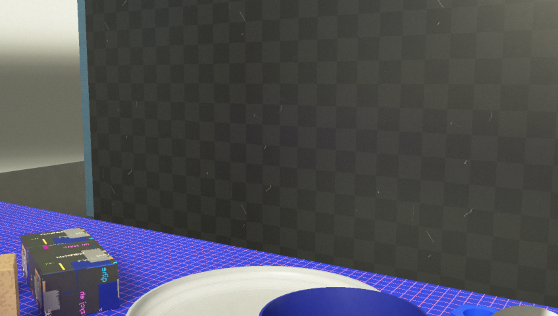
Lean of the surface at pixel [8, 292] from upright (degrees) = 0°
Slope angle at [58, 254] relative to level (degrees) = 0°
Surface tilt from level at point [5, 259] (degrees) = 0°
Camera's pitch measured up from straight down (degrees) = 82°
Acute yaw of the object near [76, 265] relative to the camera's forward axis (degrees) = 31°
